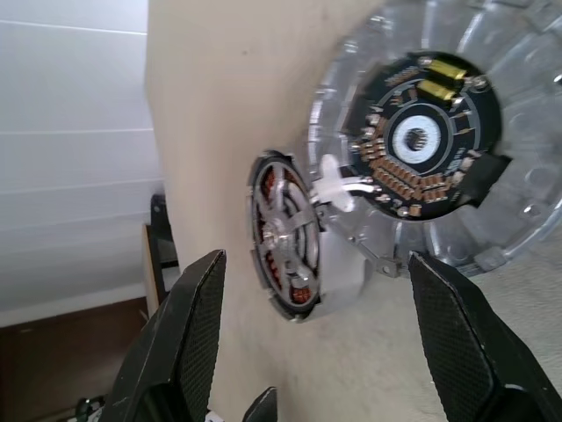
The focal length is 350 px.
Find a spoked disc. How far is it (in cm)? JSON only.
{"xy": [284, 236], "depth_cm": 18.8}
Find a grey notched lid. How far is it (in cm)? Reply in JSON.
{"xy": [440, 132], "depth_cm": 10.8}
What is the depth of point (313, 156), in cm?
14.6
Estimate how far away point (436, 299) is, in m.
0.086
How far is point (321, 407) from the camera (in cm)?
21.0
